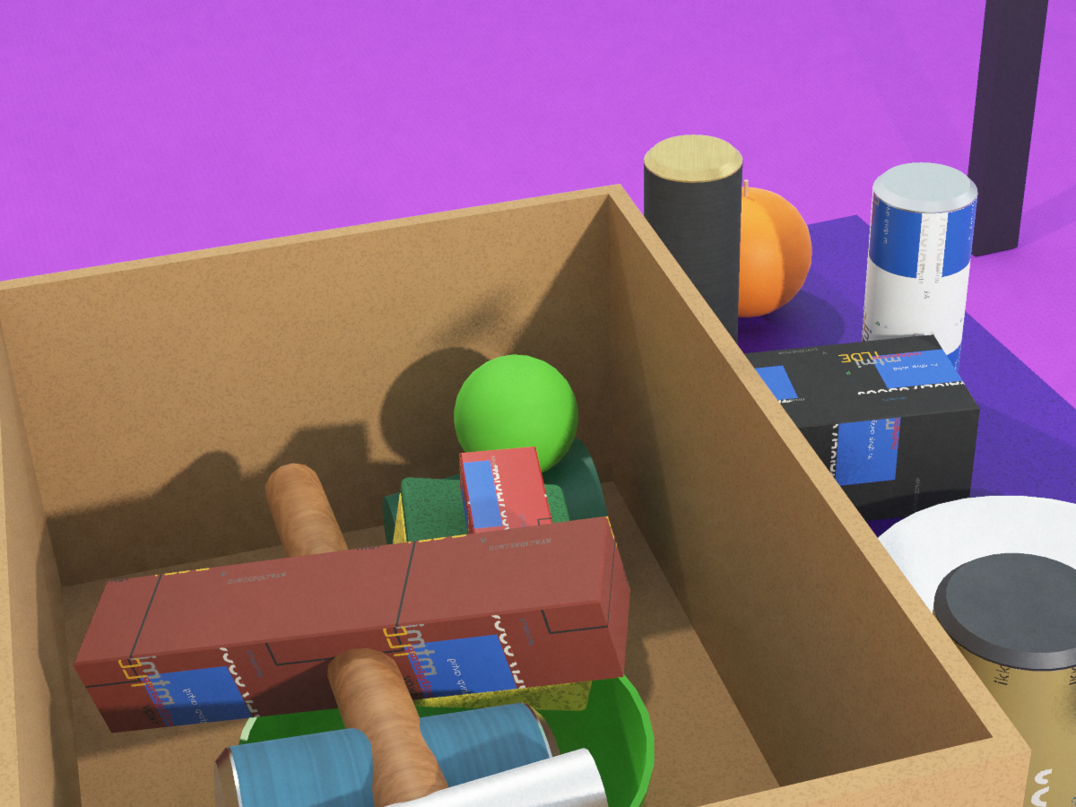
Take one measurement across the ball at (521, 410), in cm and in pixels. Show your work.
Real span ≈ 5.5 cm
Opposite edges: (458, 394), (576, 424)
Apparent span = √((576 - 458)² + (424 - 394)²) = 122 px
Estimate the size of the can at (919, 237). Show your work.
Real span ≈ 9.1 cm
Opposite edges: (909, 336), (928, 162)
Apparent span = √((928 - 909)² + (336 - 162)²) = 175 px
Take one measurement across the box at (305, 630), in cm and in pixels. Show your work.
Real span ≈ 20.4 cm
Opposite edges: (76, 656), (629, 595)
Apparent span = √((629 - 76)² + (656 - 595)²) = 556 px
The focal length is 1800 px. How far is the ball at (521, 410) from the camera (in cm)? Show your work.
Depth = focal length · real span / apparent span = 1800 · 5.5 / 122 = 81.1 cm
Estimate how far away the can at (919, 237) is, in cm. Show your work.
Depth = focal length · real span / apparent span = 1800 · 9.1 / 175 = 93.6 cm
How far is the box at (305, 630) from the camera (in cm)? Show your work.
Depth = focal length · real span / apparent span = 1800 · 20.4 / 556 = 66.0 cm
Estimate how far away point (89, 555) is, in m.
0.879
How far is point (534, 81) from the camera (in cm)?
306.9
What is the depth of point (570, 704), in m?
0.708
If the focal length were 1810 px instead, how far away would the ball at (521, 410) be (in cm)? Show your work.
Depth = focal length · real span / apparent span = 1810 · 5.5 / 122 = 81.6 cm
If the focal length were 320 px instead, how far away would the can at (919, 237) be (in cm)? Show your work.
Depth = focal length · real span / apparent span = 320 · 9.1 / 175 = 16.6 cm
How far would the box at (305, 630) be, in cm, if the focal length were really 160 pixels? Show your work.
Depth = focal length · real span / apparent span = 160 · 20.4 / 556 = 5.9 cm
